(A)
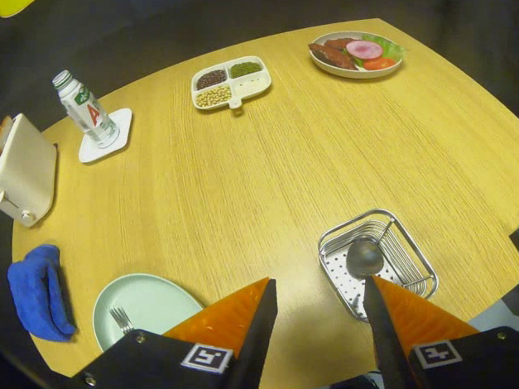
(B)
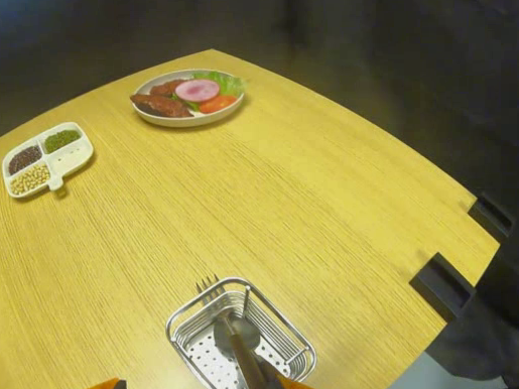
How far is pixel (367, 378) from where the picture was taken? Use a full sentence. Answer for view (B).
Pixel (367, 378) sits 10.2 inches from the camera.
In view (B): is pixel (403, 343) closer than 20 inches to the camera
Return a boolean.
True
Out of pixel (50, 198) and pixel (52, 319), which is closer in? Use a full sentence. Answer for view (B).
In the depth comparison of pixel (50, 198) and pixel (52, 319), the closer one is pixel (52, 319).
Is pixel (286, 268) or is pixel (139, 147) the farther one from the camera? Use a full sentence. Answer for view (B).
Checking pixel (286, 268) against pixel (139, 147), the farther from the camera turns out to be pixel (139, 147).
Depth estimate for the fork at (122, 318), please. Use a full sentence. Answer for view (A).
From where the picture was taken, the fork at (122, 318) is about 11.4 inches away.
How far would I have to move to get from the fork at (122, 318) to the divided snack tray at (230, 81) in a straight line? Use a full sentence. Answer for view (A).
The direct distance between the fork at (122, 318) and the divided snack tray at (230, 81) works out to 19.0 inches.
